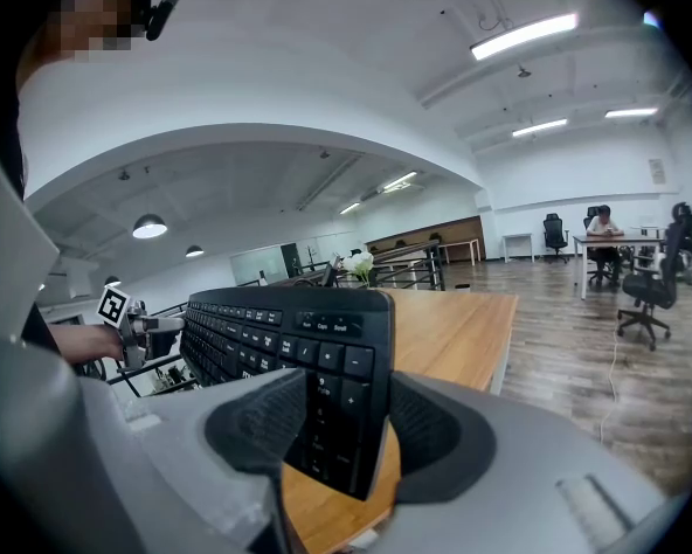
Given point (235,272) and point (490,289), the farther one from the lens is point (235,272).
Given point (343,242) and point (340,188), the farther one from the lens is point (343,242).
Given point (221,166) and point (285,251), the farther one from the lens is point (285,251).
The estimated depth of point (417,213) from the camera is 583 cm.
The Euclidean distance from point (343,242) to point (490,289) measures 482 cm.
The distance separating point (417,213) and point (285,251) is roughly 485 cm.
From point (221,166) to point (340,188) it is 363 cm.
